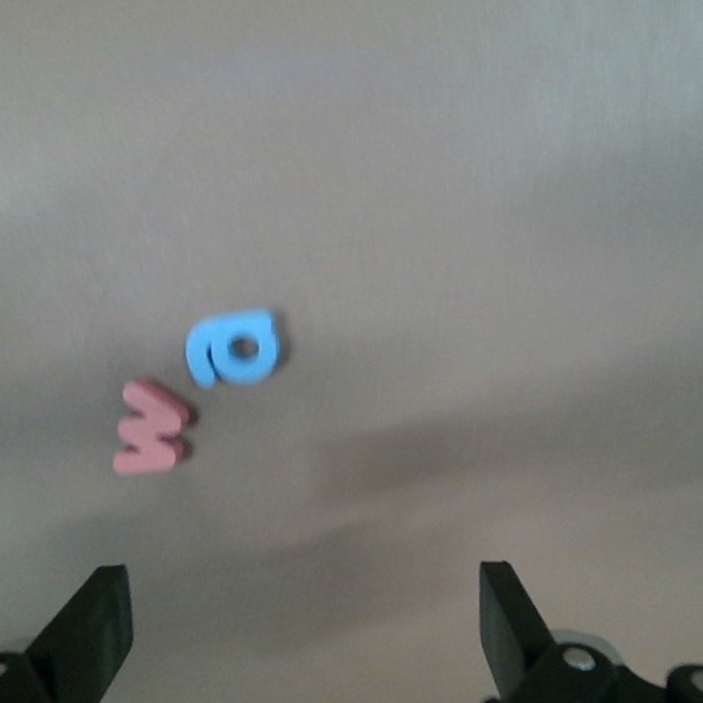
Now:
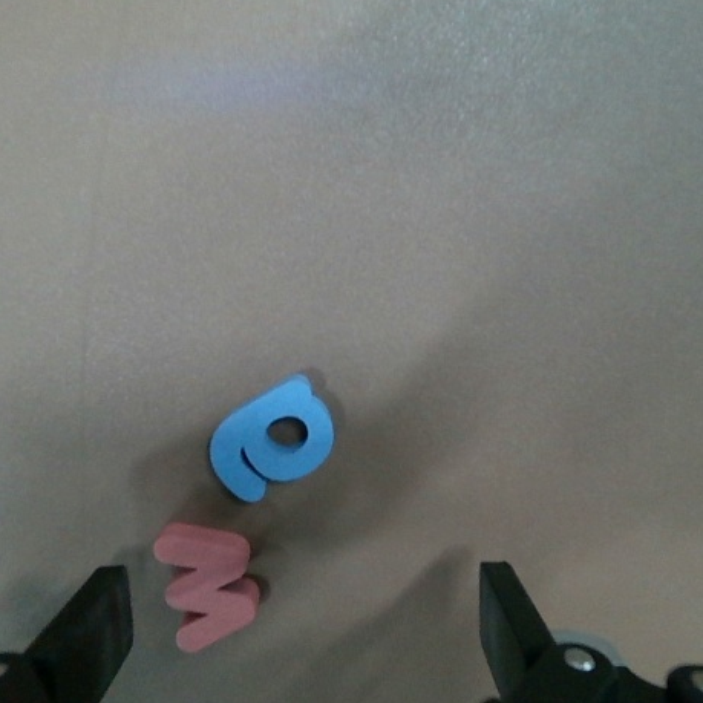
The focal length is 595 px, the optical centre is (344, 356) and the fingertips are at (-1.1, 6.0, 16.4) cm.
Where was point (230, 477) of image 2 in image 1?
[194, 363]
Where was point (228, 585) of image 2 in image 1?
[164, 438]
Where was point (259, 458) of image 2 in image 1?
[218, 359]
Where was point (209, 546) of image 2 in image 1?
[159, 404]
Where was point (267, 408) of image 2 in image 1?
[234, 324]
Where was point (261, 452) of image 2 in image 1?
[221, 355]
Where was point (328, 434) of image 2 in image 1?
[273, 359]
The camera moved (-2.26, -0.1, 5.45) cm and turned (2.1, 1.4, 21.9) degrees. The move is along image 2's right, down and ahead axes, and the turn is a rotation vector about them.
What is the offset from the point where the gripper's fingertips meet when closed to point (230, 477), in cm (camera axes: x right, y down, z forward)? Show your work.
Match in image 1: (194, 363)
Lens distortion: small
With the camera's turn undone = (194, 363) rotated by (-2.1, -1.4, -21.9) degrees = (196, 443)
Disparity in x = 196 - 230 = -34 px
Pixels from centre = 196 - 344 = -148 px
Depth = (focal length × move right - pixels from centre × move ahead) / disparity = (595 × (-2.26) - (-148) × 5.45) / (-34) = (-1344.7 - (-806.6)) / (-34) = -538.1 / (-34) = 15.8 cm
Right of the camera = (x - centre x) × depth / focal length = (230 - 344) × 15.8 / 595 = -3.0 cm
Down from the camera = (y - centre y) × depth / focal length = (477 - 356) × 15.8 / 595 = 3.2 cm
From the fingertips = (right, down, depth) - fingertips = (-3.0, 3.2, 15.8) - (-1.1, 6.0, 16.4) = (-1.9, -2.8, -0.6) cm
Would the fingertips close on that exact spot? no
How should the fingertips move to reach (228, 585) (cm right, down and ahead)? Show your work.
Match in image 1: (164, 438)
Lens distortion: small
With the camera's turn undone = (164, 438) rotated by (-2.1, -1.4, -21.9) degrees = (195, 526)
Disparity in y = 526 - 585 = -59 px
Pixels from centre = 526 - 356 = 170 px
Depth = (focal length × move down - pixels from centre × move ahead) / disparity = (595 × (-0.1) - 170 × 5.45) / (-59) = (-59.5 - 926.5) / (-59) = -986 / (-59) = 16.7 cm
Right of the camera = (x - centre x) × depth / focal length = (228 - 344) × 16.7 / 595 = -3.3 cm
Down from the camera = (y - centre y) × depth / focal length = (585 - 356) × 16.7 / 595 = 6.4 cm
From the fingertips = (right, down, depth) - fingertips = (-3.3, 6.4, 16.7) - (-1.1, 6.0, 16.4) = (-2.2, 0.4, 0.3) cm
Would the fingertips close on that exact spot? maybe
